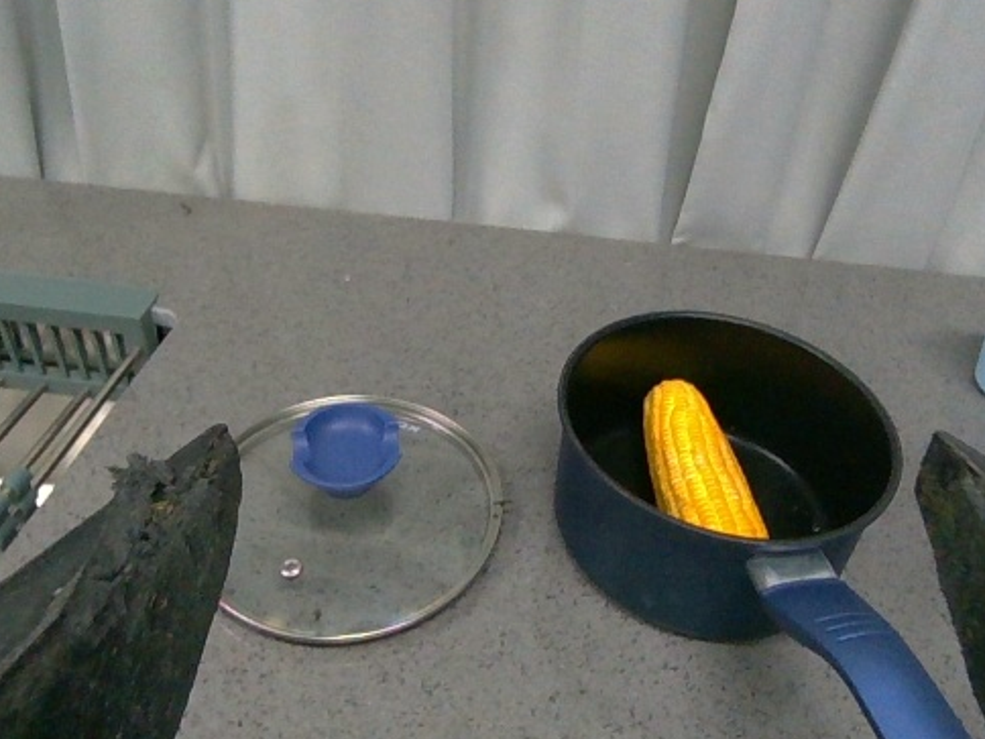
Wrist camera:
[request] How far is the pot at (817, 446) in front of your fingers, counting only the direction they point? (in cm)
[reply] 28.5 cm.
[request] Quick check: fingertips to the corn, along the approach axis, how far? (in cm)
[reply] 23.0 cm.
[request] So is the pot left of the fingers, or right of them?
[reply] Right.
[request] Need to know: does aligning with the corn require a leftward move of the jaws? Write 1 for yes and 0 for no.
[reply] 0
